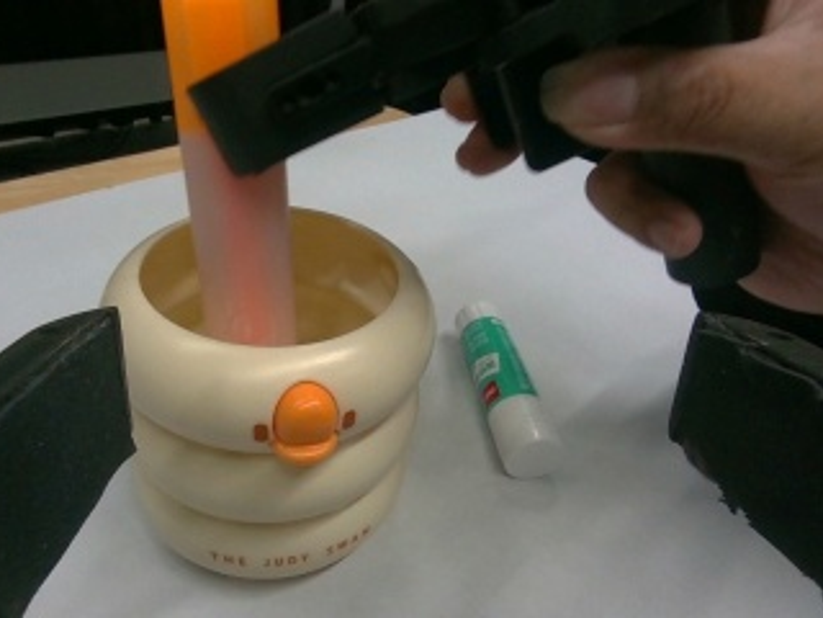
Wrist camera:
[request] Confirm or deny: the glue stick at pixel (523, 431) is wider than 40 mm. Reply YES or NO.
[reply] NO
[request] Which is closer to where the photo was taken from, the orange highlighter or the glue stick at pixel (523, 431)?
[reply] the orange highlighter
